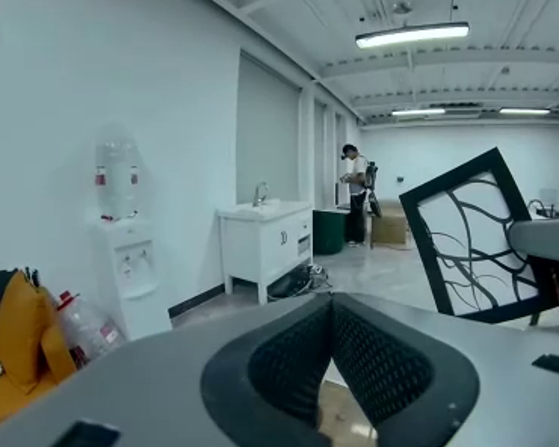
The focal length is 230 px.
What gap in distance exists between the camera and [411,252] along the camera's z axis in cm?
308.4

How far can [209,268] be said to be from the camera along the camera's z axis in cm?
218.7

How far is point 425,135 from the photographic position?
406.6cm

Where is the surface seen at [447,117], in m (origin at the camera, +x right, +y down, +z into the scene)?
(3.594, -2.241, 3.681)

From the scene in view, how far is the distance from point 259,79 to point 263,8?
866 millimetres

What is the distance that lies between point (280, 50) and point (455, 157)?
164.83 inches

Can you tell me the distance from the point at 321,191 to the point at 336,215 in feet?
5.153

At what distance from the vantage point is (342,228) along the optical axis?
10.242ft

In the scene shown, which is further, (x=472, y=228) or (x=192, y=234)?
(x=192, y=234)

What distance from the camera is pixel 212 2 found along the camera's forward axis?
1632 mm

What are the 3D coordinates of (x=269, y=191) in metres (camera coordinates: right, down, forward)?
(-0.135, -0.425, 3.010)

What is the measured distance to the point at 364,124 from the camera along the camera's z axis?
4.725m

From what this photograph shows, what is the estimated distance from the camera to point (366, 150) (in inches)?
188.88

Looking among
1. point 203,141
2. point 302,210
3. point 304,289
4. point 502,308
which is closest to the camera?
point 502,308

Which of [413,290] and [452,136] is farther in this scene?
[452,136]

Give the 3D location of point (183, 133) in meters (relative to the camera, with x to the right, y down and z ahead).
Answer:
(-0.821, -0.715, 1.790)

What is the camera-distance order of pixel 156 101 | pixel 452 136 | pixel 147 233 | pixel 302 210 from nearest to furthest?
pixel 147 233 → pixel 156 101 → pixel 302 210 → pixel 452 136

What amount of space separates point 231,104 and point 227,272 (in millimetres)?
1678

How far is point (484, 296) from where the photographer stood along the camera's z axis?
15.9 cm

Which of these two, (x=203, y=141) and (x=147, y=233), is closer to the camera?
(x=147, y=233)

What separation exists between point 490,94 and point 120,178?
5.755 m

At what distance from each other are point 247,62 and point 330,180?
9.432 ft

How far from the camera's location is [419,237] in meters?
0.207
